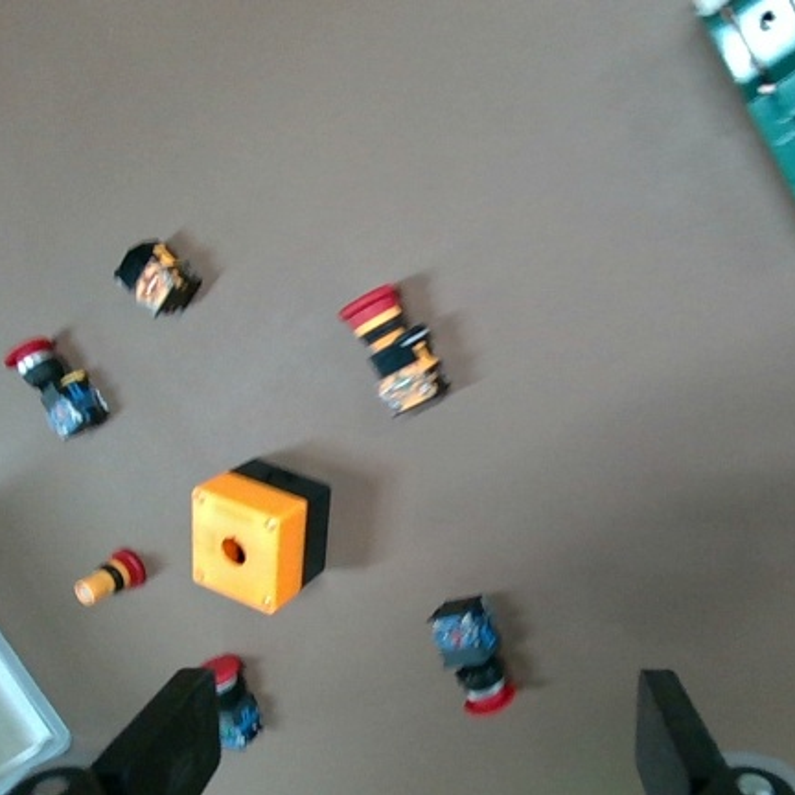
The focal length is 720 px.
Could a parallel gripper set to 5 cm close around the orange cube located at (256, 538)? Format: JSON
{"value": false}
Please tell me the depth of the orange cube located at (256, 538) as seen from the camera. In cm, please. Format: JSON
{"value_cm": 47.5}
